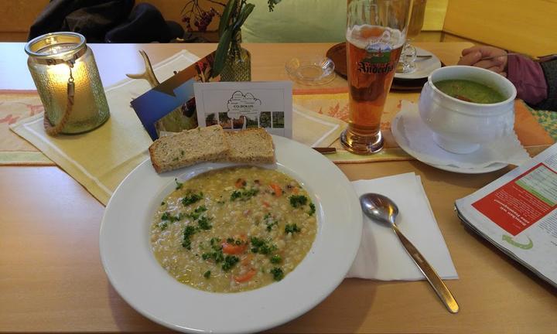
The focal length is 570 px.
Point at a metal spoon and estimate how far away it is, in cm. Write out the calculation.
Pixel: (387, 217)
Opposite edges: (367, 194), (457, 311)
Size in pixels = √((457 − 367)² + (311 − 194)²) = 148 px
Physical size ≈ 16.5 cm
Depth = focal length × physical size / size in pixels = 570 × 16.5 / 148 = 63.5 cm
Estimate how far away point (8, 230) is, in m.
0.63
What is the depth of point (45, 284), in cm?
58.0
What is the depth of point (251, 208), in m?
0.62
